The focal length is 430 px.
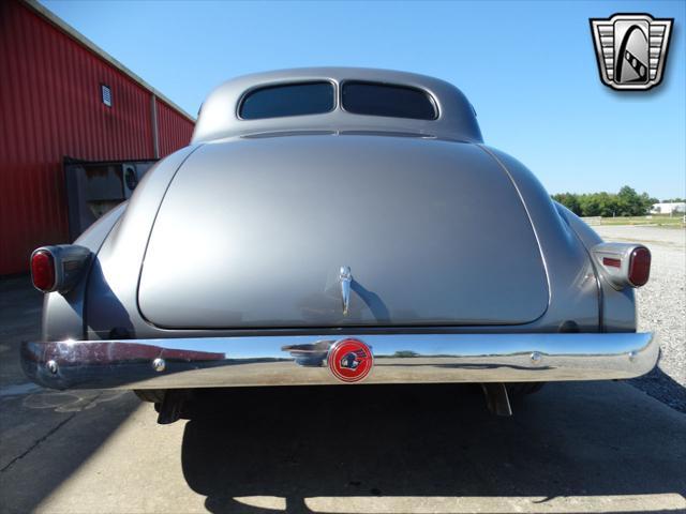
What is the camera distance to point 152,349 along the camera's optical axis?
1.37 meters

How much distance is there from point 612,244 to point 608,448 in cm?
111

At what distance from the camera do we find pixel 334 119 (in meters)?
2.43

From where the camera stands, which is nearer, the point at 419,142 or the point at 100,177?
the point at 419,142

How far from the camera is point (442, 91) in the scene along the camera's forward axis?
2684 millimetres

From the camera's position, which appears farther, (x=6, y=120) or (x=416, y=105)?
(x=6, y=120)

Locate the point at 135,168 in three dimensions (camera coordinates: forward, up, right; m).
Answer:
(7.86, 1.61, -3.78)

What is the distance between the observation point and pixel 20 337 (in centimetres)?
405

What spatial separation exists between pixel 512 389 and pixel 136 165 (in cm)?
769

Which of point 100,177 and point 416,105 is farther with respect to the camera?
point 100,177

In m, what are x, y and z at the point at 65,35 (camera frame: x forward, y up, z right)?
(8.59, 4.41, -5.52)

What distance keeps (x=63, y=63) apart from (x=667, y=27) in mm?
10449

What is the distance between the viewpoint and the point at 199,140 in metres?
2.43

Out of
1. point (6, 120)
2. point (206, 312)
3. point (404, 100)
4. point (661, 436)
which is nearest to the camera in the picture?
point (206, 312)

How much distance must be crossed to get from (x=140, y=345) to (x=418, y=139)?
151 cm

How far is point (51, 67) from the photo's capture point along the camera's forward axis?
323 inches

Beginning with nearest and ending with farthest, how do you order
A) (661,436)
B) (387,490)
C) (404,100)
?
1. (387,490)
2. (661,436)
3. (404,100)

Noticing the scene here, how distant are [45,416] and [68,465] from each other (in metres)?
0.72

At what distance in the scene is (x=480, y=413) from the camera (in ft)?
7.94

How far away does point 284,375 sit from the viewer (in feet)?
4.52

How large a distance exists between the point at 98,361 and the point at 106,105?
1067cm

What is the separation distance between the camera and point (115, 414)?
8.22 feet

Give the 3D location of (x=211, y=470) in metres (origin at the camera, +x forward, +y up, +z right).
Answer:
(1.90, -0.94, -0.58)
